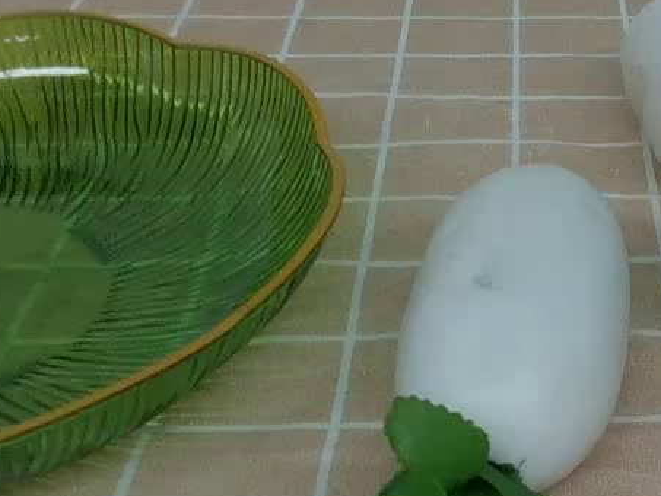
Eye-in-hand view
> Compare the surface at x=291, y=228 with the surface at x=88, y=148: which one is closer to the camera?
the surface at x=291, y=228
> Estimate how far from the lens the surface at x=496, y=184 is.
361 mm
> Could you estimate how far the surface at x=146, y=324 is from the camera?
392 mm
> Please tell me the depth of the surface at x=575, y=45 as seen from the camera.
539 mm
> Estimate how far from the lens the surface at x=203, y=415 is.
360 mm
> How far away from the viewer does the surface at x=6, y=164 sit?
473 mm
